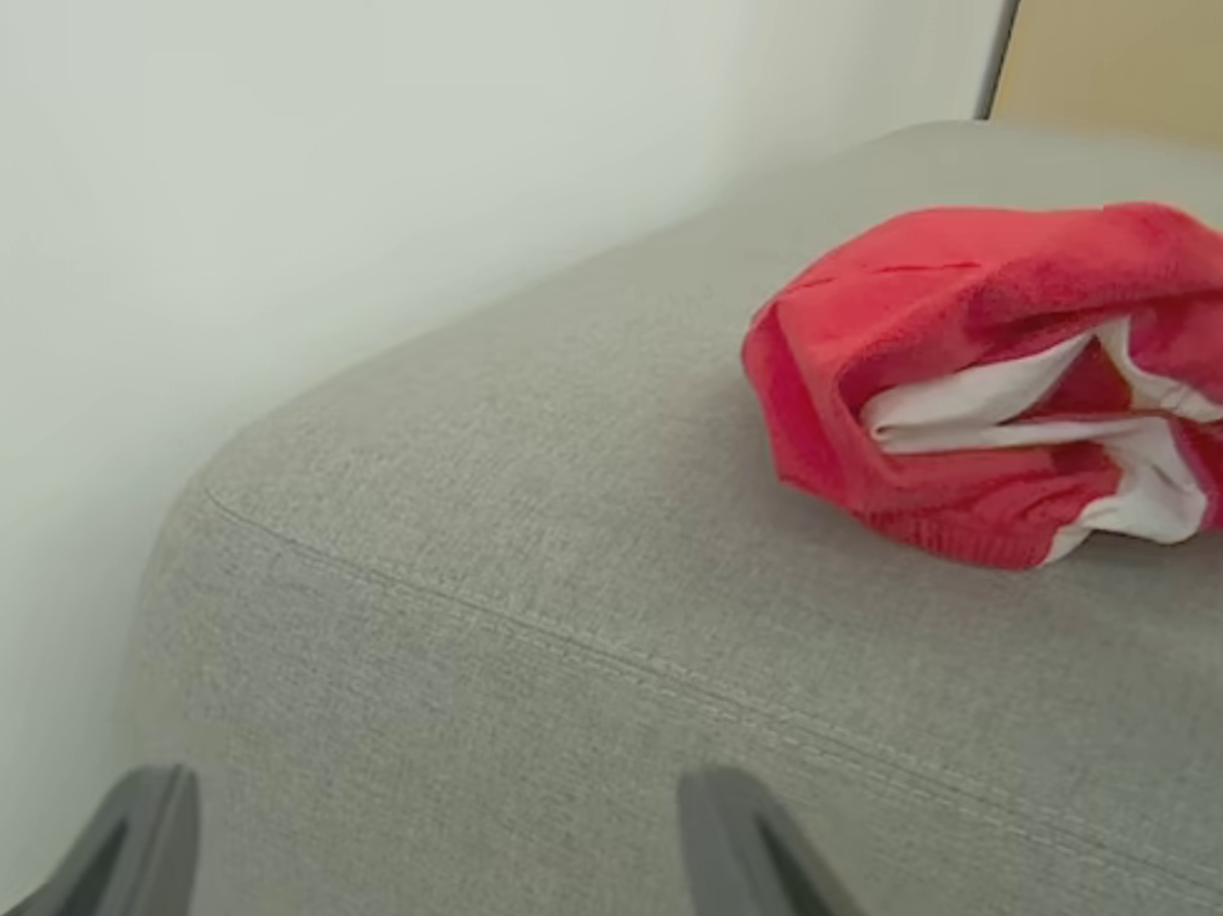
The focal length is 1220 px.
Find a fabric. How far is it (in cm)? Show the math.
Position in the image: (1014, 368)
Edge pixels: (1058, 211), (1063, 556)
Apparent size = √((1063 − 1058)² + (556 − 211)²) = 345 px
True size ≈ 9.9 cm
Distance from the camera = focal length × true size / apparent size = 1220 × 9.9 / 345 = 35.0 cm
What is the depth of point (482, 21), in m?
0.69
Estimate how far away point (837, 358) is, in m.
0.33
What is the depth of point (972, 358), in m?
0.33
